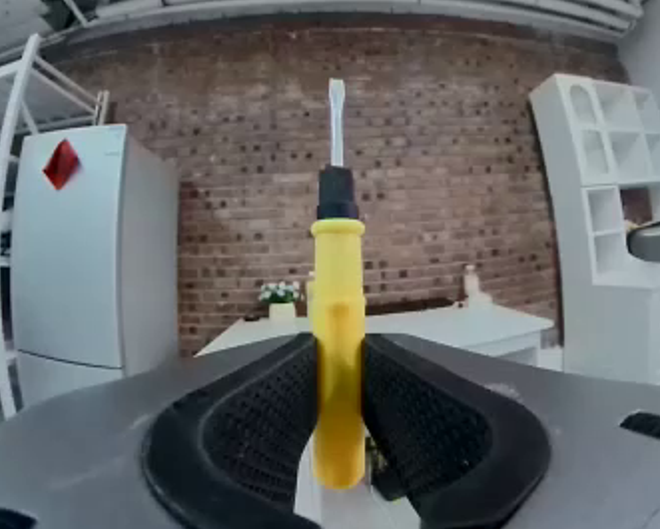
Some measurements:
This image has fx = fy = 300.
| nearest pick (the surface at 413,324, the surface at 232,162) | surface at 413,324 |
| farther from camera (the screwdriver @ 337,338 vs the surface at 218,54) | surface at 218,54 |
